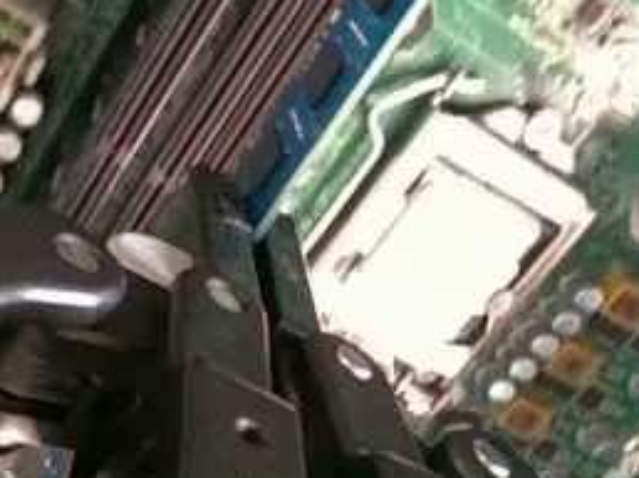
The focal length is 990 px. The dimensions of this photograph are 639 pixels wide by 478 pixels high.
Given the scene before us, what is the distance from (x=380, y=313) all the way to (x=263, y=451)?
0.135 metres

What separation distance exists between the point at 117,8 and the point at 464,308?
10.2 cm

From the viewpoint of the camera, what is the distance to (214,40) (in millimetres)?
194

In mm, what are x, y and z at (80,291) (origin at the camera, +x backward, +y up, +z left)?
(-109, -6, 27)

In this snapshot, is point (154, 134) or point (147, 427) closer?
point (147, 427)

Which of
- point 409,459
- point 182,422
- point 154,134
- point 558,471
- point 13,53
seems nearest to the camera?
point 182,422

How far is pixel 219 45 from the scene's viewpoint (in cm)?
19.5

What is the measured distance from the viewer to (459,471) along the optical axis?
4.71 inches

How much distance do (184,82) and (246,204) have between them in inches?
1.62

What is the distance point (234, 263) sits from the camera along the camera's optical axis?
0.144 meters

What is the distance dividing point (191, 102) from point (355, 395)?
93 mm

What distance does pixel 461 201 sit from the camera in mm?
217

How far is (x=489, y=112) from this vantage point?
0.697ft

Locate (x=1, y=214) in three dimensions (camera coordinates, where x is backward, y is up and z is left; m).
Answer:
(-0.114, 0.003, 0.038)

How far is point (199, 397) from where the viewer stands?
97 millimetres

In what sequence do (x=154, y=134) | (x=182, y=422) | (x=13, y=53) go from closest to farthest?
(x=182, y=422)
(x=13, y=53)
(x=154, y=134)

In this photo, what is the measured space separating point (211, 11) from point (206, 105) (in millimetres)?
19

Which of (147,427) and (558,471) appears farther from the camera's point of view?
(558,471)

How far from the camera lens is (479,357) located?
239mm

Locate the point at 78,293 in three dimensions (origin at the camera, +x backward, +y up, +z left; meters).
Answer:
(-0.109, -0.006, 0.027)

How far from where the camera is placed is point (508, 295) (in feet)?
0.753

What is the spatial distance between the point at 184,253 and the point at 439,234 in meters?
0.088

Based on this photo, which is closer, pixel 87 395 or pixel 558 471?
pixel 87 395
